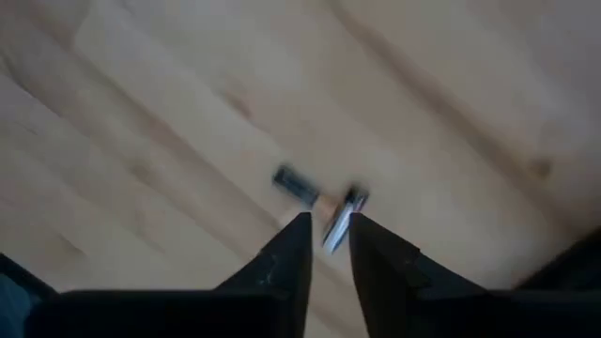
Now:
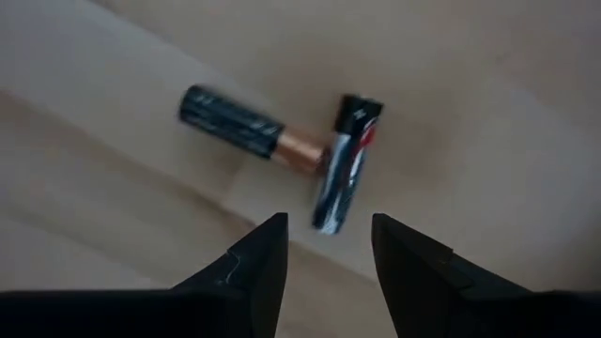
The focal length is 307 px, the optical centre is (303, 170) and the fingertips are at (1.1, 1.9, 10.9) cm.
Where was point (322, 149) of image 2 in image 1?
[335, 208]
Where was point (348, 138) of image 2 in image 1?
[350, 207]
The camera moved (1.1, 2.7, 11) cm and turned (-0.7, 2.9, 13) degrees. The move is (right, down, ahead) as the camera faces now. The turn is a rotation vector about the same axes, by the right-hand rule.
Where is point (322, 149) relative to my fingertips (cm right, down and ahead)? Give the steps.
Match in image 1: (335, 208)
Lens distortion: small
With the camera's turn undone = (335, 208) rotated by (0.7, -2.9, -13) degrees = (327, 198)
Shift in y = 198 - 149 = 49 px
Pixels from centre = 198 - 170 = 28 px
Depth = (focal length × move down - pixels from centre × move ahead) / shift = (307 × 2.7 - 28 × 11) / 49 = (828.9 - 308) / 49 = 520.9 / 49 = 10.6 cm
Right of the camera = (x - centre x) × depth / focal length = (322 - 303) × 10.6 / 307 = 0.7 cm
Down from the camera = (y - centre y) × depth / focal length = (149 - 170) × 10.6 / 307 = -0.7 cm
From the fingertips = (right, down, depth) - fingertips = (0.7, -0.7, 10.6) - (1.1, 1.9, 10.9) = (-0.4, -2.6, -0.3) cm
Is that point where the fingertips would close? no
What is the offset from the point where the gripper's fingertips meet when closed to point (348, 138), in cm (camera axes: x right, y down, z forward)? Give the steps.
Match in image 1: (350, 207)
Lens distortion: small
With the camera's turn undone = (350, 207) rotated by (0.7, -2.9, -13) degrees = (341, 193)
Shift in y = 193 - 138 = 55 px
Pixels from centre = 193 - 170 = 23 px
Depth = (focal length × move down - pixels from centre × move ahead) / shift = (307 × 2.7 - 23 × 11) / 55 = (828.9 - 253) / 55 = 575.9 / 55 = 10.5 cm
Right of the camera = (x - centre x) × depth / focal length = (348 - 303) × 10.5 / 307 = 1.5 cm
Down from the camera = (y - centre y) × depth / focal length = (138 - 170) × 10.5 / 307 = -1.1 cm
From the fingertips = (right, down, depth) - fingertips = (1.5, -1.1, 10.5) - (1.1, 1.9, 10.9) = (0.4, -3.0, -0.4) cm
Is that point where the fingertips would close? no
